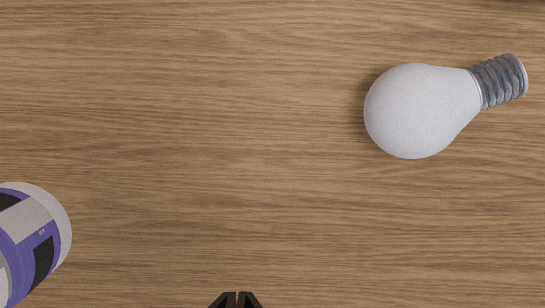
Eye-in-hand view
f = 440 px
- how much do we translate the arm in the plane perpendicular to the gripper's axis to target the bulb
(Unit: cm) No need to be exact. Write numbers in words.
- Right by nine centimetres, up by four centimetres.
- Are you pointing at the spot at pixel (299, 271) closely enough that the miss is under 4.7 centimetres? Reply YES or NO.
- NO.
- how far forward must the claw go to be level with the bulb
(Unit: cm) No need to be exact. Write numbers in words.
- Eleven centimetres.
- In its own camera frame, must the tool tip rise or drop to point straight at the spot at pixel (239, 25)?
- Up.
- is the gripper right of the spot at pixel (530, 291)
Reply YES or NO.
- NO.
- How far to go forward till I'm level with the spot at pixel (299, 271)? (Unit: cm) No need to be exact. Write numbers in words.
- Fifteen centimetres.
